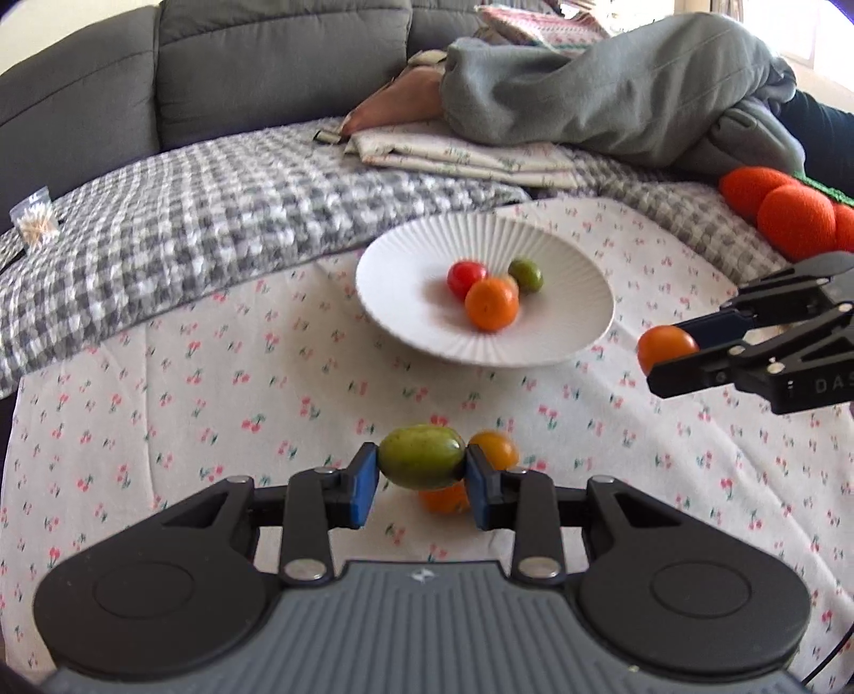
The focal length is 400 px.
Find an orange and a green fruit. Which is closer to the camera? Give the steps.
Orange: at (490, 299), depth ~ 30.2 cm
Green fruit: at (422, 456), depth ~ 14.0 cm
Depths: 14.0 < 30.2
Closer: green fruit
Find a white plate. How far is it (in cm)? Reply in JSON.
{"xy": [401, 273], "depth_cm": 34.4}
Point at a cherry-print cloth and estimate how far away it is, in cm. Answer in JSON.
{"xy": [268, 379], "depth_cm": 29.0}
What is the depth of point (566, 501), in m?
0.093
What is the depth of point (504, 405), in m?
0.278
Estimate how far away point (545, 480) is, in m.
0.098
